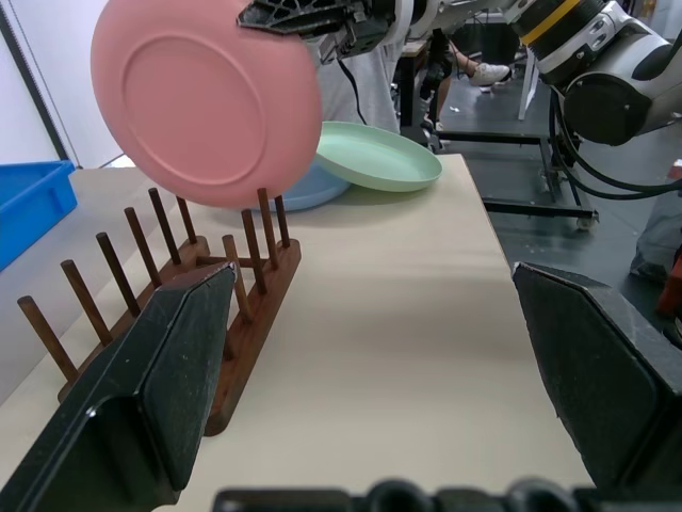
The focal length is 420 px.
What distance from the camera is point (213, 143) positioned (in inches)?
13.46

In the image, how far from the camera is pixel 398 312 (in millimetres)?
353

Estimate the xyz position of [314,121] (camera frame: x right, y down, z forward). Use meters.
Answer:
(-0.020, -0.108, 0.334)

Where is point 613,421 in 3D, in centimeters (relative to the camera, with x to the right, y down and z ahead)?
(4.5, 2.7, 6.8)

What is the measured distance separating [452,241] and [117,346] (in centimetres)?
40.6

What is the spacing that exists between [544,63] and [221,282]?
0.343 meters

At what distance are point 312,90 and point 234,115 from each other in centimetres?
6.3

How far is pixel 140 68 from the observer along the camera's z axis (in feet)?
1.035

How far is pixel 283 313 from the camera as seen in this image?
364 millimetres

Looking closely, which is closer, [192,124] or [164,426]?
[164,426]

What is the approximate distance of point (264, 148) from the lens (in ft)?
1.100

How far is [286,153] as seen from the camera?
1.111 ft

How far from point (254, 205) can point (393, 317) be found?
0.158m

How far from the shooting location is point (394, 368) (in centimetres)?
30.3

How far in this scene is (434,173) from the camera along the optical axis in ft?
1.864

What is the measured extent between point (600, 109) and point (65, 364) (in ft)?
1.407

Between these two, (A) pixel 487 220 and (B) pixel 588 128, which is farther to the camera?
(A) pixel 487 220

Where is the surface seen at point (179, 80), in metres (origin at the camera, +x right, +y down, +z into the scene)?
(-0.121, -0.133, 0.315)

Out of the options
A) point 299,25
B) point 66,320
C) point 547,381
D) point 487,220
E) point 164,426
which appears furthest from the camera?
point 487,220

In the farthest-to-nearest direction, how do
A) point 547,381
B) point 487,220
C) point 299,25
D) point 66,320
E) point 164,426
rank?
point 487,220
point 66,320
point 299,25
point 547,381
point 164,426

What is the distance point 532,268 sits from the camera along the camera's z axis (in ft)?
0.315

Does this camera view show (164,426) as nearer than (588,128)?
Yes

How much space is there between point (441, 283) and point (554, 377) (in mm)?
303
